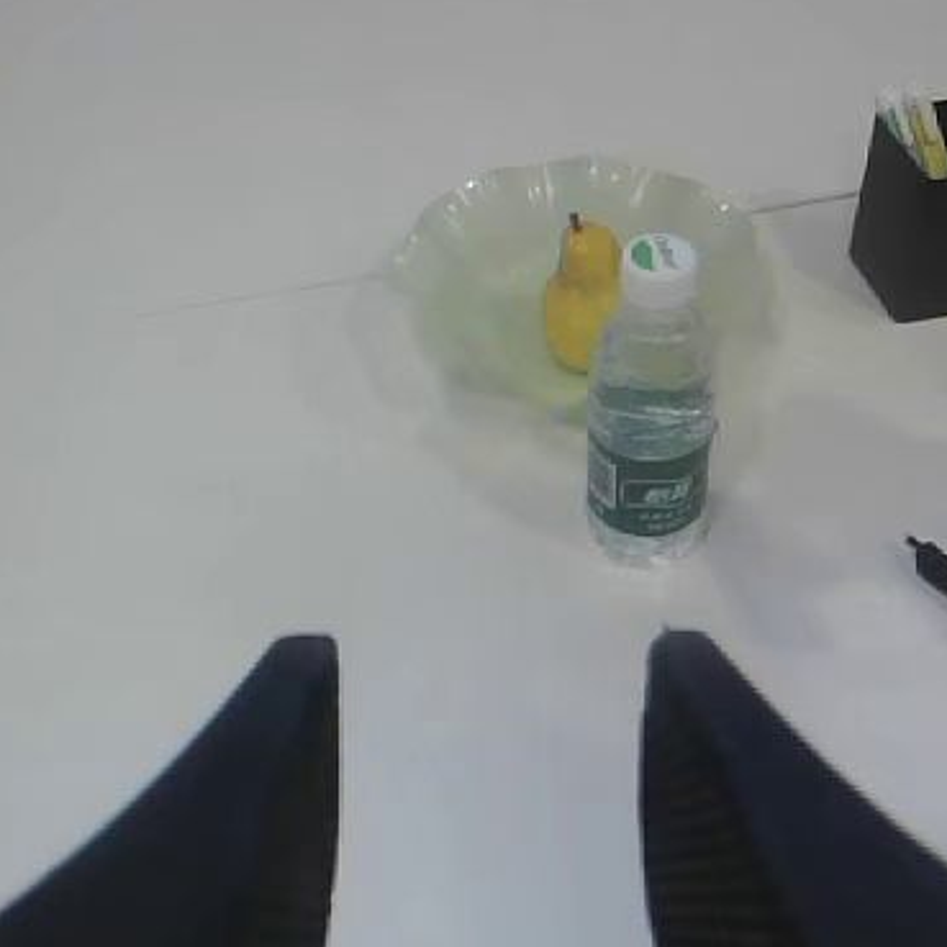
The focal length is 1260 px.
Tell me the distance from the viewpoint to the bottle at column 650, row 370. Report lengths in mm. No need to be exact. Leave out the unit. Answer: 541
how much to nudge the hand left or right for the bottle at column 650, row 370
Report lengths in mm. No need to be exact. Leave out the unit. Positive means right. Answer: 74
